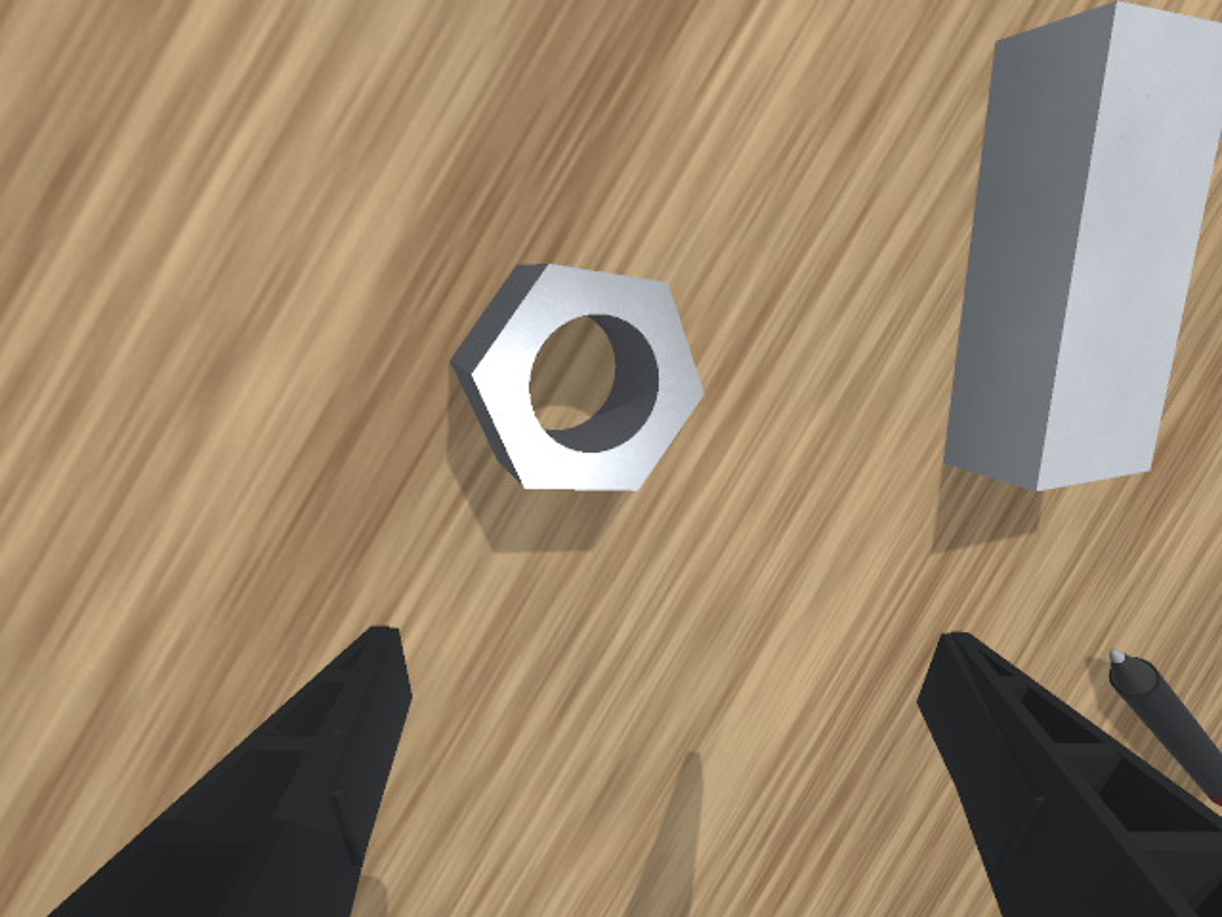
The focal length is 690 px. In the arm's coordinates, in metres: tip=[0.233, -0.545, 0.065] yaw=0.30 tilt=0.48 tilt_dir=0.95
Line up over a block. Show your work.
Block: at (1083, 243)
Where the gripper would land: (561, 548)
Error right in the image ≈ 0.111 m
Error up in the image ≈ 0.065 m
Image right, in the arm's axes = (cos(yaw), sin(yaw)) = (cos(0.30), sin(0.30)) = (0.955, 0.296)
Image up, in the arm's axes = (-sin(yaw), cos(yaw)) = (-0.296, 0.955)
Move = error right × image right + error up × image up = 0.111 × (0.955, 0.296) + 0.065 × (-0.296, 0.955) = (0.087, 0.095) m
Target = tip + move = (0.233, -0.545) + (0.087, 0.095) = (0.320, -0.450) m
Distance to move = √(0.087² + 0.095²) = 0.129 m
Already lined up (within 0.02 m)? 0.129 ≥ 0.02, so no
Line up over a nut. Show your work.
Nut: at (632, 400)
Where the gripper would land: (561, 548)
Error right in the image ≈ 0.011 m
Error up in the image ≈ 0.033 m
Image right, in the arm's axes = (cos(yaw), sin(yaw)) = (cos(0.30), sin(0.30)) = (0.955, 0.296)
Image up, in the arm's axes = (-sin(yaw), cos(yaw)) = (-0.296, 0.955)
Move = error right × image right + error up × image up = 0.011 × (0.955, 0.296) + 0.033 × (-0.296, 0.955) = (0.001, 0.035) m
Target = tip + move = (0.233, -0.545) + (0.001, 0.035) = (0.234, -0.510) m
Distance to move = √(0.001² + 0.035²) = 0.035 m
Already lined up (within 0.02 m)? 0.035 ≥ 0.02, so no
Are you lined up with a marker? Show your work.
Marker: at (1167, 721)
Where the gripper would land: (561, 548)
Error right in the image ≈ 0.222 m
Error up in the image ≈ -0.095 m
Image right, in the arm's axes = (cos(yaw), sin(yaw)) = (cos(0.30), sin(0.30)) = (0.955, 0.296)
Image up, in the arm's axes = (-sin(yaw), cos(yaw)) = (-0.296, 0.955)
Move = error right × image right + error up × image up = 0.222 × (0.955, 0.296) + (-0.095) × (-0.296, 0.955) = (0.240, -0.025) m
Target = tip + move = (0.233, -0.545) + (0.240, -0.025) = (0.473, -0.570) m
Distance to move = √(0.240² + (-0.025)²) = 0.241 m
Lined up (within 0.02 m)? 0.241 ≥ 0.02, so no
